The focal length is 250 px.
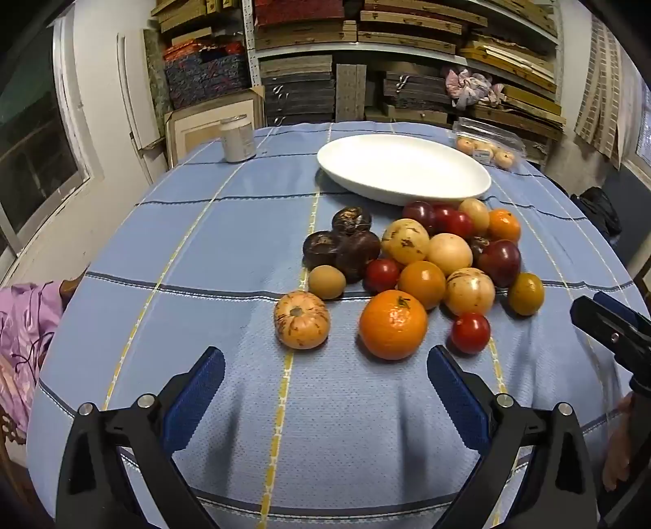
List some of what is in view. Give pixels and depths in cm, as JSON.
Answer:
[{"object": "striped pale fruit", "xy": [301, 320], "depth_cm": 15.8}, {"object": "blue checked tablecloth", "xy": [228, 252], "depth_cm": 25.1}, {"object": "empty white oval dish", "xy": [402, 168], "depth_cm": 36.5}, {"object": "white jar", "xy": [238, 138], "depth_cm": 39.6}]

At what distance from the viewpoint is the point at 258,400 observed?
14.9cm

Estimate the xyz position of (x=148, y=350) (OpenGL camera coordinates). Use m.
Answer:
(-0.157, -0.064, -0.172)

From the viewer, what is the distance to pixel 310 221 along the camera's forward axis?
279 mm

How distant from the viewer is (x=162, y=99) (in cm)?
101.7

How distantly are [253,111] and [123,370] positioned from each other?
1354 millimetres

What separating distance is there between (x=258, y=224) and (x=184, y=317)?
0.451ft

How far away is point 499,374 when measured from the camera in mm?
146

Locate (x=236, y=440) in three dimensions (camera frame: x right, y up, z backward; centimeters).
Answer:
(-5.8, -10.5, -12.9)

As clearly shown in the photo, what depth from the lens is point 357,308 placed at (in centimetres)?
19.7

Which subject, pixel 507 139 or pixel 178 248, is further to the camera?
pixel 507 139

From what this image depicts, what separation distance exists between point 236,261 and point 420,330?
0.603 ft

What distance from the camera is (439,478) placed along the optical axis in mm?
104

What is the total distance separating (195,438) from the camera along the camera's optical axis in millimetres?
127

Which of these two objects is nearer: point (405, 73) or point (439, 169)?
point (439, 169)

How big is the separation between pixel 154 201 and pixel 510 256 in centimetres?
49.0

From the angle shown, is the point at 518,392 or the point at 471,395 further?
the point at 518,392

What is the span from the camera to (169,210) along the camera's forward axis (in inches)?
12.59
